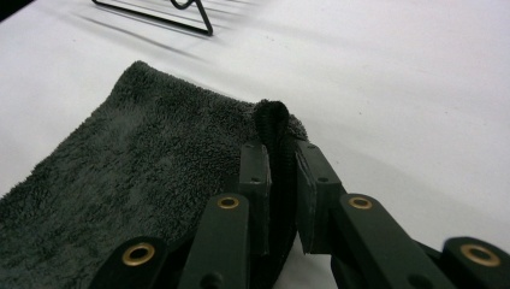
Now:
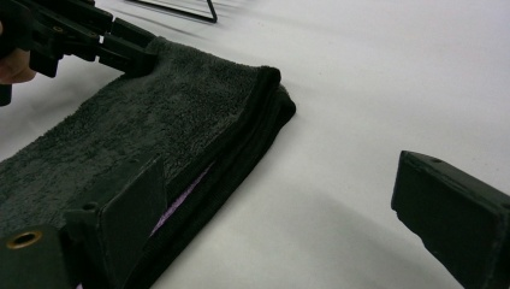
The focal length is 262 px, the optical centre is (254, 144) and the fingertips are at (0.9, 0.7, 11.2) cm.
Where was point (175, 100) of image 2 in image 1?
[165, 166]
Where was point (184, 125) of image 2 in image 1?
[180, 210]
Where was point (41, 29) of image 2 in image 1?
out of view
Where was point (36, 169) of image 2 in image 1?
out of view
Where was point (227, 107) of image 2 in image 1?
[241, 179]
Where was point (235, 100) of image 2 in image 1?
[248, 164]
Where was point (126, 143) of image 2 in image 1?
[101, 237]
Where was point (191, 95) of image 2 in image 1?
[188, 157]
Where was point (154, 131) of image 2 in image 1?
[139, 219]
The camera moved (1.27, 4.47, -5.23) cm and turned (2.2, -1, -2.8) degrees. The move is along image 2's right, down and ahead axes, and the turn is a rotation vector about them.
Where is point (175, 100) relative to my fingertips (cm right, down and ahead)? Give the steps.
Same point in image 1: (165, 166)
Lens distortion: small
Without the rotation = (165, 166) rotated by (-2.2, 1, 2.8) degrees = (169, 172)
Shift in y = 172 - 100 = 72 px
Pixels from centre = 172 - 144 = 28 px
Depth = (focal length * move down - pixels from centre * move ahead) / shift = (262 * 4.47 - 28 * (-5.23)) / 72 = (1171.14 - (-146.44)) / 72 = 1317.58 / 72 = 18.3 cm
Right of the camera = (x - centre x) * depth / focal length = (175 - 254) * 18.3 / 262 = -5.5 cm
Down from the camera = (y - centre y) * depth / focal length = (100 - 144) * 18.3 / 262 = -3.1 cm
Offset = (right, down, depth) - fingertips = (-5.5, -3.1, 18.3) - (0.9, 0.7, 11.2) = (-6.4, -3.8, 7.1) cm
Between the fingers? no
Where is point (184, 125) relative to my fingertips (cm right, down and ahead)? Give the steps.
Same point in image 1: (180, 210)
Lens distortion: small
Without the rotation = (180, 210) rotated by (-2.2, 1, 2.8) degrees = (181, 217)
Shift in y = 217 - 125 = 92 px
Pixels from centre = 217 - 144 = 73 px
Depth = (focal length * move down - pixels from centre * move ahead) / shift = (262 * 4.47 - 73 * (-5.23)) / 92 = (1171.14 - (-381.79)) / 92 = 1552.93 / 92 = 16.9 cm
Right of the camera = (x - centre x) * depth / focal length = (184 - 254) * 16.9 / 262 = -4.5 cm
Down from the camera = (y - centre y) * depth / focal length = (125 - 144) * 16.9 / 262 = -1.2 cm
Offset = (right, down, depth) - fingertips = (-4.5, -1.2, 16.9) - (0.9, 0.7, 11.2) = (-5.4, -1.9, 5.7) cm
Between the fingers? no
